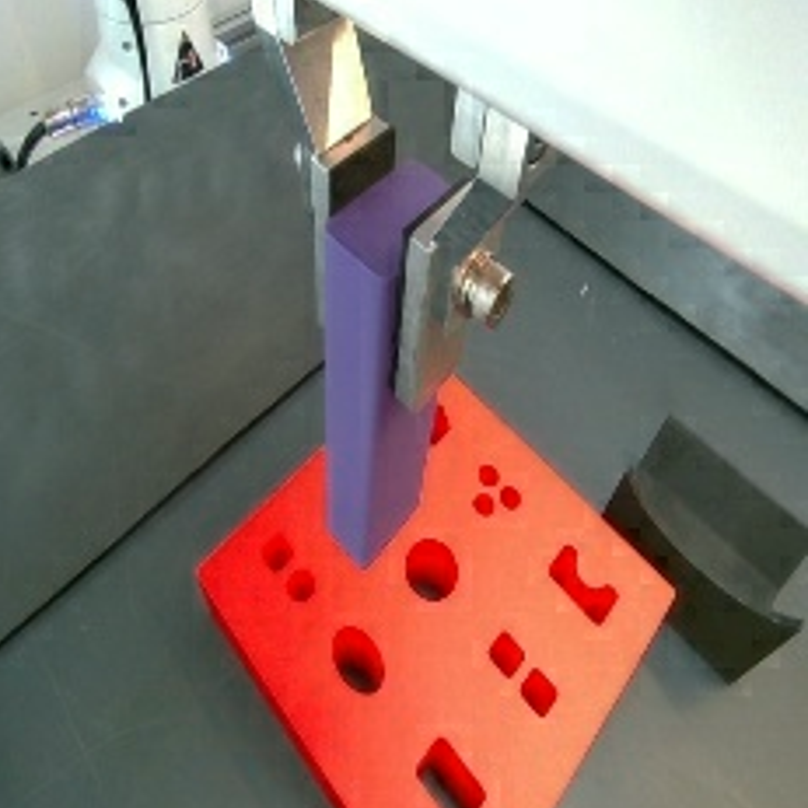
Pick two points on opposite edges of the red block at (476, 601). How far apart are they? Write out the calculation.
True span ≈ 23.0 cm
Edge pixels: (312, 766), (579, 499)
Span in the image = sqrt((579 - 312)^2 + (766 - 499)^2) = 378 px
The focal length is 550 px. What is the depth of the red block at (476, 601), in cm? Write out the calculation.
Depth = focal length * true span / span in the image = 550 * 23.0 / 378 = 33.5 cm
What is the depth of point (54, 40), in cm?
66.4
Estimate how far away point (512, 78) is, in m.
0.073
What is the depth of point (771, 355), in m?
0.504
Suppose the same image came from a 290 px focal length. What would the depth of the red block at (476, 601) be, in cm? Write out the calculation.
Depth = focal length * true span / span in the image = 290 * 23.0 / 378 = 17.6 cm
